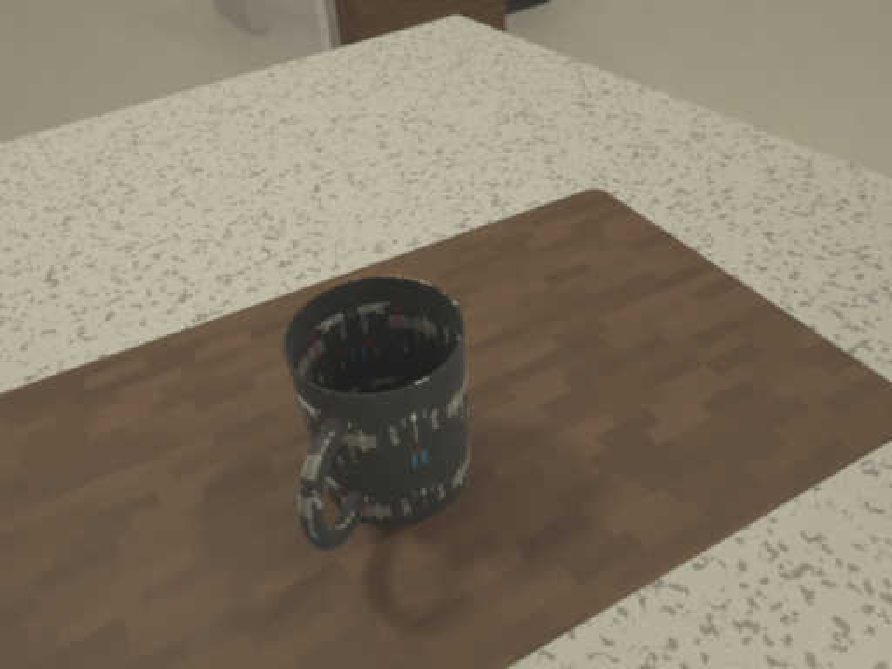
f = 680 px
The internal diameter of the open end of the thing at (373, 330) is 8.0 cm.
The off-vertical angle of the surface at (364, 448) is 0°.
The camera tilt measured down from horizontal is 41°.
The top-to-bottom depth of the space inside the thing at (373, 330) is 9.3 cm.
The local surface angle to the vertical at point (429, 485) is 1°.
